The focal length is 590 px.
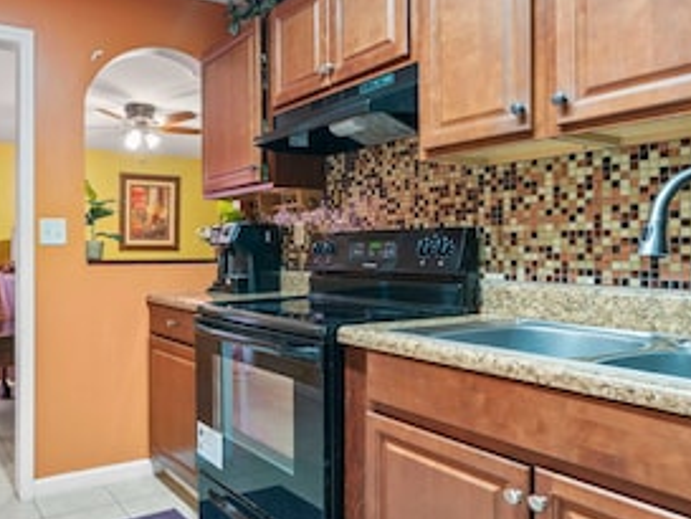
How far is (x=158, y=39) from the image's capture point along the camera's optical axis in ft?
8.95

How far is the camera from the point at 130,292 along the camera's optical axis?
262cm

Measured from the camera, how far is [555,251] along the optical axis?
192 centimetres

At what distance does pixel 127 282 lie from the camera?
8.58ft

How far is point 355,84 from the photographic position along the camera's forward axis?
2058 millimetres

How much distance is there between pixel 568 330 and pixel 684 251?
0.31 m

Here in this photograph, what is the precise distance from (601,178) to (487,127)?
37cm

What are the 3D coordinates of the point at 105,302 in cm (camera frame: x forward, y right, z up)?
(253, -111, -20)

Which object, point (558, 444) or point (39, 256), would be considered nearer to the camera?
point (558, 444)

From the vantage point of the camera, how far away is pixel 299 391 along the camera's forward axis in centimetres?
166

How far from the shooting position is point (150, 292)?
8.85 ft

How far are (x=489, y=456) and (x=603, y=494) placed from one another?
21cm

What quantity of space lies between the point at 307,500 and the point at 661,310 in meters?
0.99

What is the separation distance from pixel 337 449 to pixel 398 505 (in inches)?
8.0

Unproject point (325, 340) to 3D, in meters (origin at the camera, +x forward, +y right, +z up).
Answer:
(1.61, -0.08, -0.21)

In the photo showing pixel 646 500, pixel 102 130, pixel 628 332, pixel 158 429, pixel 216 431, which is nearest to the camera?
pixel 646 500

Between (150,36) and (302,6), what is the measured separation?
0.89 meters

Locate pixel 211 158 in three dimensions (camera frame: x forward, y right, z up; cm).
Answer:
(277, -67, 48)

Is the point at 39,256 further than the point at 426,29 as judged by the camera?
Yes

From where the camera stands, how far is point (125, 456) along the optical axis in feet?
8.54

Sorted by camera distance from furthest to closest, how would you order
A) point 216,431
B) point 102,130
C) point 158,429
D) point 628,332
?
point 102,130
point 158,429
point 216,431
point 628,332

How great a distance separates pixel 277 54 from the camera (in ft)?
7.77
